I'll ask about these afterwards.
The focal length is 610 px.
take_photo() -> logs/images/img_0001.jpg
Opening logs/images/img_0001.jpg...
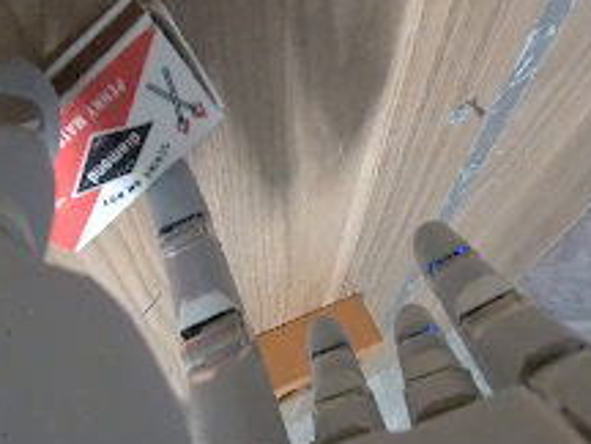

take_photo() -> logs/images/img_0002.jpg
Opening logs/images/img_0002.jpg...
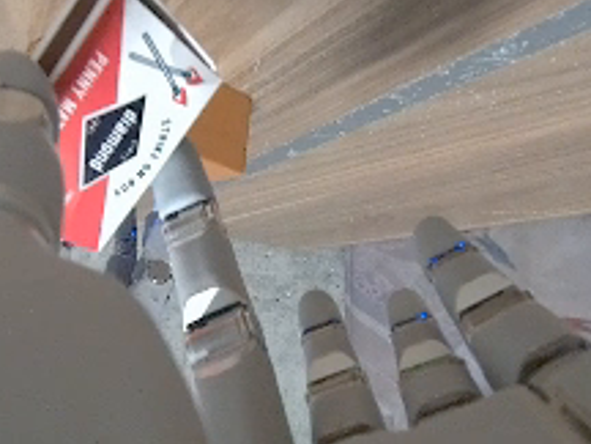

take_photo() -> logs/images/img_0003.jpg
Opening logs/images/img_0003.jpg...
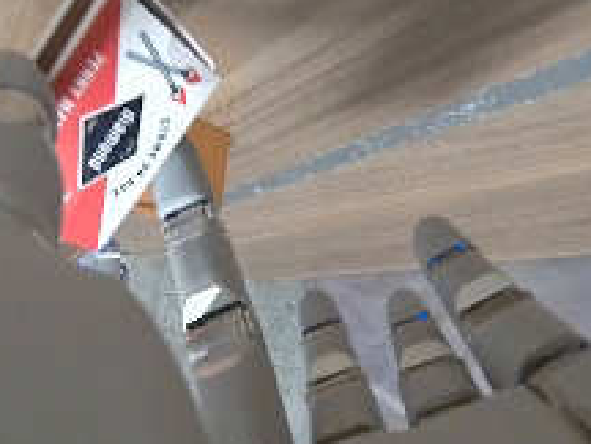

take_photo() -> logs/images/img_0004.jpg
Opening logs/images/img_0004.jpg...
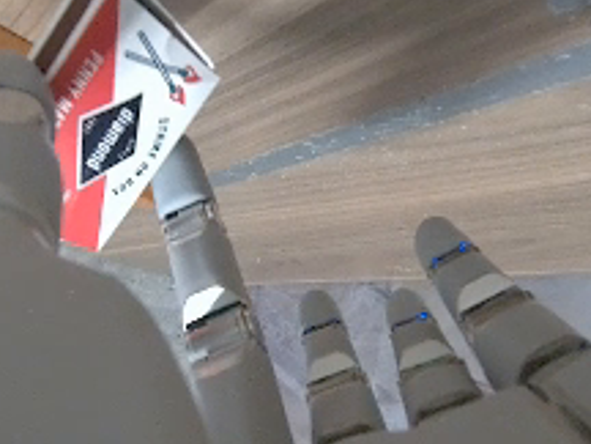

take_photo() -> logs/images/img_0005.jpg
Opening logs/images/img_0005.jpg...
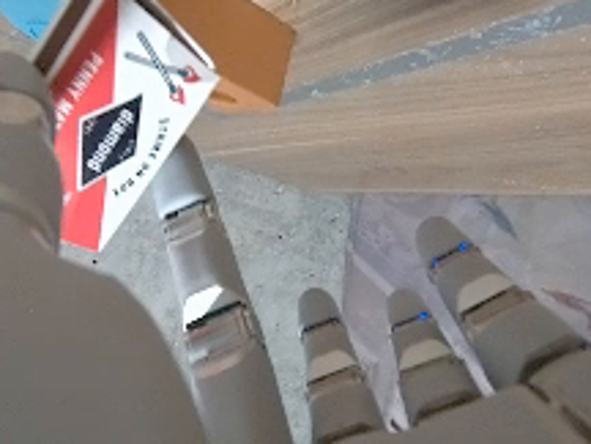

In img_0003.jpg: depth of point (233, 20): 20.8 centimetres
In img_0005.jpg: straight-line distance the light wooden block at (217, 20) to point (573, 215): 35.7 centimetres
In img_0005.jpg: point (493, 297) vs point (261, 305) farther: point (261, 305)
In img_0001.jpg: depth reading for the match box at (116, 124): 13.9 centimetres
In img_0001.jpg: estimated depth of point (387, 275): 44.9 centimetres
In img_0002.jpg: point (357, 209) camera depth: 55.5 centimetres
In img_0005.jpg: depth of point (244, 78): 30.5 centimetres
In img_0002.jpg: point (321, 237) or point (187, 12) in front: point (187, 12)
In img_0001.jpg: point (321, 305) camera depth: 42.5 centimetres
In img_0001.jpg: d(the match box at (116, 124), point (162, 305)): 15.7 centimetres
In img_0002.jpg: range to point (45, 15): 25.5 centimetres
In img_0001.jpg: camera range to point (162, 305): 28.3 centimetres
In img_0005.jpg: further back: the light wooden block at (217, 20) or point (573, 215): point (573, 215)
